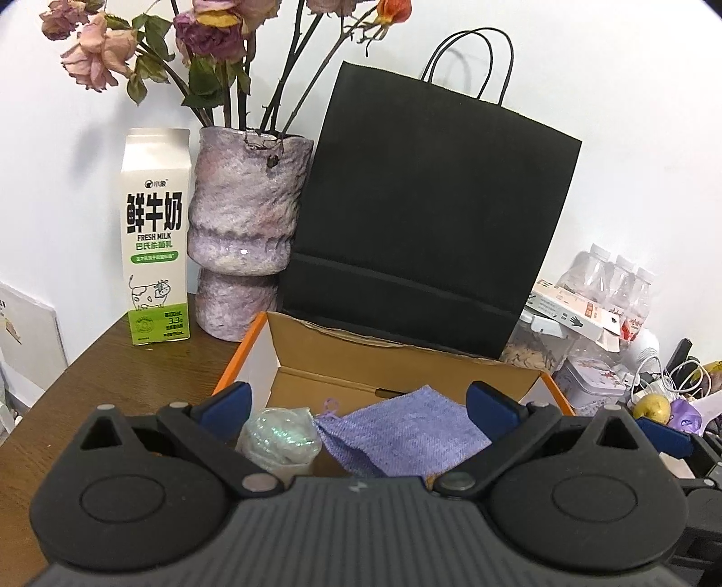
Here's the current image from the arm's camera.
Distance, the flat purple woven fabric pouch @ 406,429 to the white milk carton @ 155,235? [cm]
28.7 cm

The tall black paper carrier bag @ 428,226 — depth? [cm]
31.3 cm

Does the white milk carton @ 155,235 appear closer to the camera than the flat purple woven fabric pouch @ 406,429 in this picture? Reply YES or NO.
NO

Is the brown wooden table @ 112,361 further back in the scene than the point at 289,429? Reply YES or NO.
YES

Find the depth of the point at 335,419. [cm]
24.1 cm

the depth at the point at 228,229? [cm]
30.1 cm

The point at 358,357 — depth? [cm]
34.4 cm

